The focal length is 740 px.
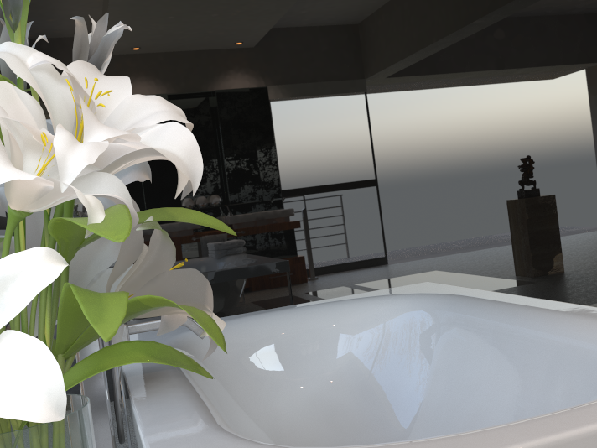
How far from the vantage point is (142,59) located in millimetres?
4051

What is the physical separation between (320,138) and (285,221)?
1.73ft

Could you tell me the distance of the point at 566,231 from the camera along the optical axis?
4774mm

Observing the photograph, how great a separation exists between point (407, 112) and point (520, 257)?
119cm

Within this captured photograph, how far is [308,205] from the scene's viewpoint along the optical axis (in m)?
4.30

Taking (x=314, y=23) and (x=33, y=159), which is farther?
(x=314, y=23)

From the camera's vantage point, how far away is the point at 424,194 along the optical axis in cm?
450

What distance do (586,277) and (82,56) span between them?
4564 mm

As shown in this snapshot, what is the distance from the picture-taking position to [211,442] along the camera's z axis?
54.1 inches

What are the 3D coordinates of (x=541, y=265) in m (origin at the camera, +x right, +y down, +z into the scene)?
(1.57, 0.27, 4.72)

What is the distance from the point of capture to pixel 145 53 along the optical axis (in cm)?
405

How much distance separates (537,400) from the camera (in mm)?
2051

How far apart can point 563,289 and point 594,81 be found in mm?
1400

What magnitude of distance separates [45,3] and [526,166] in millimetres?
2976

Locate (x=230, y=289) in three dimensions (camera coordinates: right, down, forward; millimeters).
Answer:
(-377, 361, 4170)

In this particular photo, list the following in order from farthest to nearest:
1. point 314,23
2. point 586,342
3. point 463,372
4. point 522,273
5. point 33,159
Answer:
1. point 522,273
2. point 314,23
3. point 463,372
4. point 586,342
5. point 33,159

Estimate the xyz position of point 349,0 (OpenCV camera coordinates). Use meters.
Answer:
(0.30, -1.32, 4.37)

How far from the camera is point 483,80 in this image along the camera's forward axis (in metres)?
4.61

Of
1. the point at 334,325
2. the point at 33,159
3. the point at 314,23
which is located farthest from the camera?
the point at 314,23

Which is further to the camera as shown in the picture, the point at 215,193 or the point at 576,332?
the point at 215,193

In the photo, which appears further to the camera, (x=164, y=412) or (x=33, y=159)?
(x=164, y=412)

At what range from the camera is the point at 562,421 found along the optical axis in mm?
1209

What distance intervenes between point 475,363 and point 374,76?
241cm
